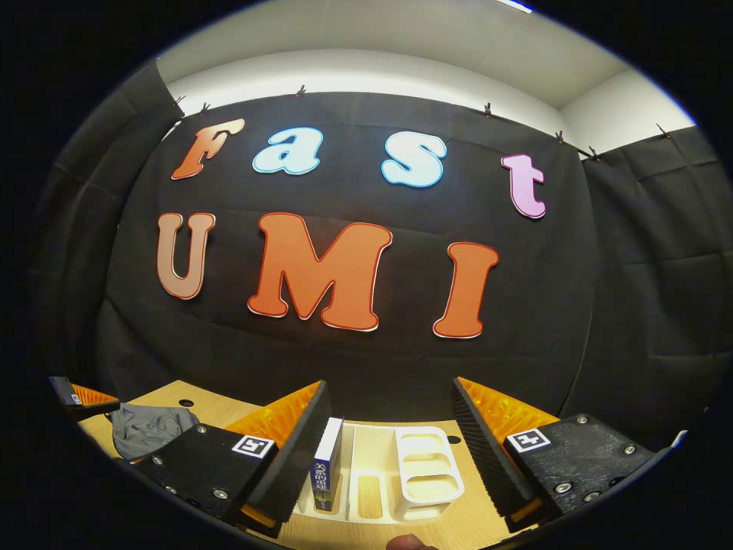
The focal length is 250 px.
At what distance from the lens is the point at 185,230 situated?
2.031 feet

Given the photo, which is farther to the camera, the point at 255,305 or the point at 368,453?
the point at 255,305

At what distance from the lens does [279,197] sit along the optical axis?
0.622 metres

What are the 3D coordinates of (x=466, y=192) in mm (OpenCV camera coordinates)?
(280, -271, 619)

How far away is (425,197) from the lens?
0.617m

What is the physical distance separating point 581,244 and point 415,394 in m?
0.829

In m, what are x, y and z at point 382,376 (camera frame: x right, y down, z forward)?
(0.041, 0.323, 0.632)

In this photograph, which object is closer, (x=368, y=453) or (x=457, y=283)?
(x=368, y=453)

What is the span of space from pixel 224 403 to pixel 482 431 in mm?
862

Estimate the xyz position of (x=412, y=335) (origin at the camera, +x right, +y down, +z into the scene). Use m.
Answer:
(0.122, 0.184, 0.624)

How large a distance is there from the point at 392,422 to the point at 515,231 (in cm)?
77.1

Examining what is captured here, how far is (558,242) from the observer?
62.4 centimetres

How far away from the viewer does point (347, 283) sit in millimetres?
615

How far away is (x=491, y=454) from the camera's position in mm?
58

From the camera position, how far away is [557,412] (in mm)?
618

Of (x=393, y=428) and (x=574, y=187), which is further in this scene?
(x=574, y=187)

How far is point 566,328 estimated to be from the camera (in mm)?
624

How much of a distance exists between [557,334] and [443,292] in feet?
1.590

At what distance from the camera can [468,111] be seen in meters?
0.636

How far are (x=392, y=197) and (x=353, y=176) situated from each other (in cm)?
13.0

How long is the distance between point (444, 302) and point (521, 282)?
26.2cm
